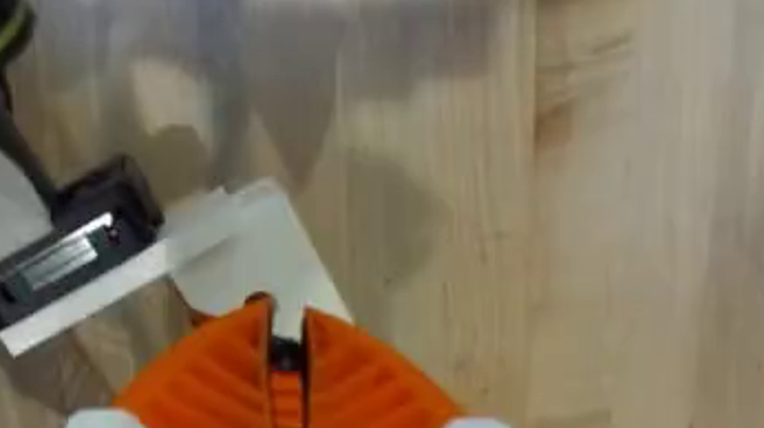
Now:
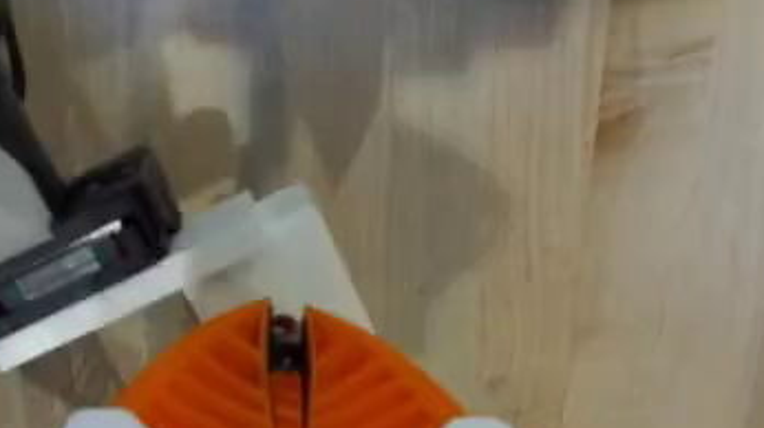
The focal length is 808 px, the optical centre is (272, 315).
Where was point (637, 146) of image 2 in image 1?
[572, 135]
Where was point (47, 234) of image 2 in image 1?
[48, 228]
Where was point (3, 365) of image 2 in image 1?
[14, 350]
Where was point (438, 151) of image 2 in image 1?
[391, 151]
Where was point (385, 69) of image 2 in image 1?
[337, 79]
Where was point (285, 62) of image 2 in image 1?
[246, 79]
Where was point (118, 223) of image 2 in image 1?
[109, 216]
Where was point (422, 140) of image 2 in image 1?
[377, 142]
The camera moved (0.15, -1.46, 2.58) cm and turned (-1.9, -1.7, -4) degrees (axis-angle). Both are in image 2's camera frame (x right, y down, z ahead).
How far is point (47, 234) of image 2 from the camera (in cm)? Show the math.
In image 1: (48, 228)
Lens distortion: small
Corrected for the turn = (48, 228) rotated by (1.9, 1.7, 4) degrees = (80, 187)
Disparity in y = 187 - 234 = -47 px
Pixels from centre = 187 - 315 = -128 px
Depth = (focal length · move down - pixels from centre · move ahead) / disparity = (808 · (-1.46) - (-128) · 2.58) / (-47) = (-1179.68 - (-330.24)) / (-47) = -849.44 / (-47) = 18.1 cm
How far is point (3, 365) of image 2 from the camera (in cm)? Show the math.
In image 1: (14, 350)
Lens distortion: small
Corrected for the turn = (14, 350) rotated by (1.9, 1.7, 4) degrees = (39, 306)
Disparity in y = 306 - 365 = -59 px
Pixels from centre = 306 - 315 = -9 px
Depth = (focal length · move down - pixels from centre · move ahead) / disparity = (808 · (-1.46) - (-9) · 2.58) / (-59) = (-1179.68 - (-23.22)) / (-59) = -1156.46 / (-59) = 19.6 cm
